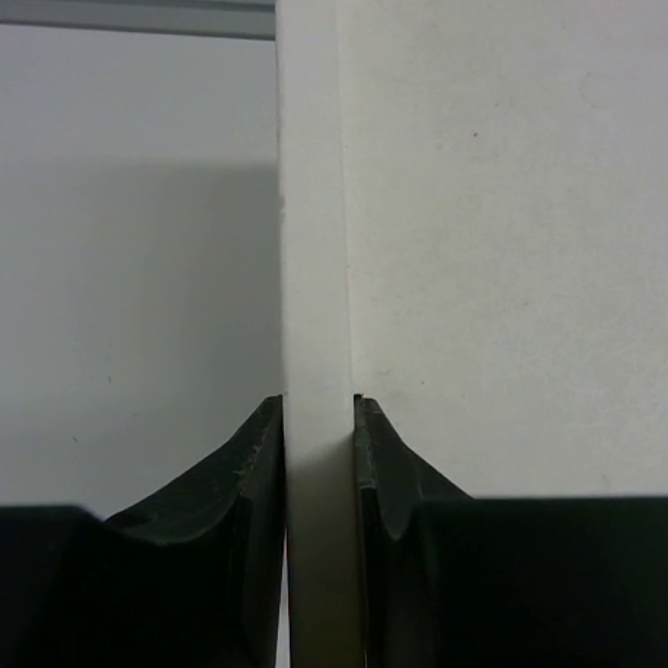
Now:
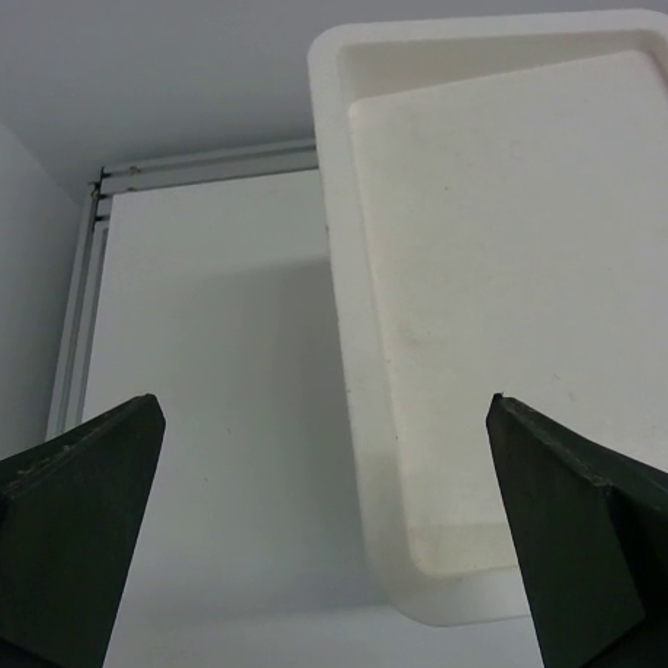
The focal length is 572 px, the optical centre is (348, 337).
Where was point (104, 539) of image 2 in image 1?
on the gripper
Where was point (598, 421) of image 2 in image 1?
hidden
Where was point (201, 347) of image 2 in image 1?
[78, 262]
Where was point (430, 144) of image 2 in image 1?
[458, 55]
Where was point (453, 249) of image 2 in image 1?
[476, 245]
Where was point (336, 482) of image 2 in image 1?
hidden
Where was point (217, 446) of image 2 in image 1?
[90, 397]
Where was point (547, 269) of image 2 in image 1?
[613, 302]
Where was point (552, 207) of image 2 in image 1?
[631, 199]
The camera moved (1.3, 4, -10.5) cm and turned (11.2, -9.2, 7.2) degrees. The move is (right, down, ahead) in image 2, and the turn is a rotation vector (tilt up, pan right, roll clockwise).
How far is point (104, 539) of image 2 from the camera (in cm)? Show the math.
Match in image 1: it moves with the camera, so can't triangulate
Estimated depth: about 11.5 cm
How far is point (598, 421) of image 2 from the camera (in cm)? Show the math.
Match in image 1: hidden, so can't triangulate
Estimated depth: about 22.8 cm
